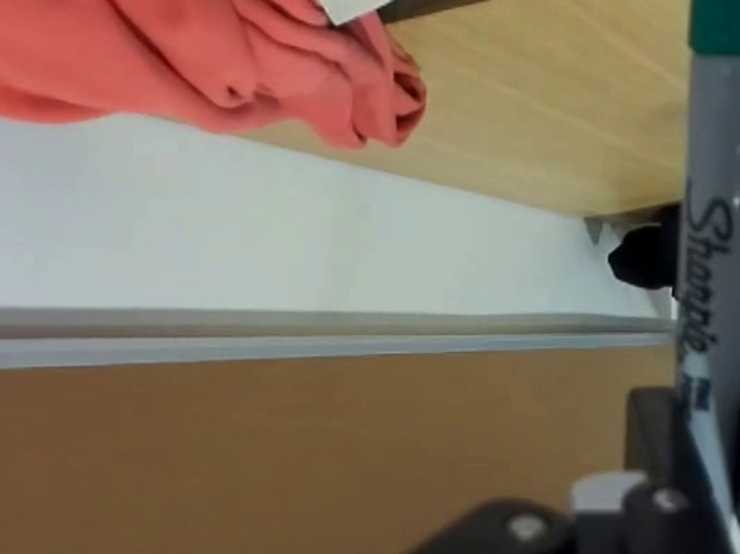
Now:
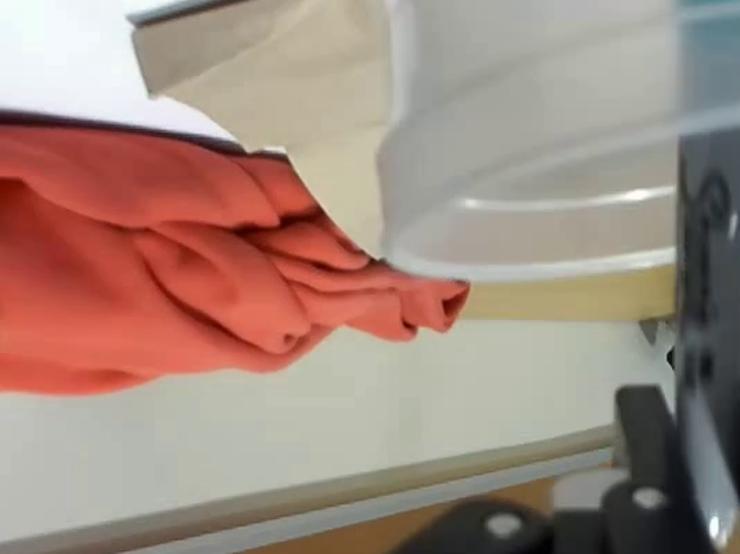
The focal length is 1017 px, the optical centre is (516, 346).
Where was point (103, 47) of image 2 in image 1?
out of view
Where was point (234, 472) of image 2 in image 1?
[158, 283]
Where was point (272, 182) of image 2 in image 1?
out of view
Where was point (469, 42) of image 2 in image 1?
out of view
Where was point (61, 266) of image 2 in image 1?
out of view
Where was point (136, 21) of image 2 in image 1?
out of view
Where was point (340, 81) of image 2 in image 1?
out of view
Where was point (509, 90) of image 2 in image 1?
out of view
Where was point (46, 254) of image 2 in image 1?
out of view
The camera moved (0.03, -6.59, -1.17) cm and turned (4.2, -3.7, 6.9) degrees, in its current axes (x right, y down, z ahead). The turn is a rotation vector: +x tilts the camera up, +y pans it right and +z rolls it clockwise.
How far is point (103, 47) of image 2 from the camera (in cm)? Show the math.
Match in image 1: out of view, so can't triangulate
Estimated depth ≈ 32.4 cm
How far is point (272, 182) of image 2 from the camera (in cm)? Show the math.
Match in image 1: out of view, so can't triangulate
Estimated depth ≈ 44.7 cm
